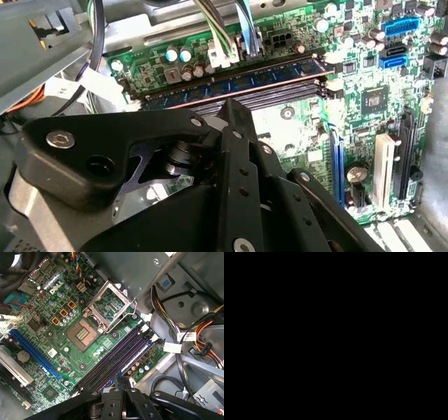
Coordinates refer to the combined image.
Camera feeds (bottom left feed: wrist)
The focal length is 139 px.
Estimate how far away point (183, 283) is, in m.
0.227
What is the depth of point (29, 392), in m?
0.233
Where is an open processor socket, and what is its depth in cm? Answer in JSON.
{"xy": [82, 334], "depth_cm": 22.6}
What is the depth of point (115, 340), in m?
0.226
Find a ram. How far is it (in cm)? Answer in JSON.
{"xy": [132, 359], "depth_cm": 21.5}
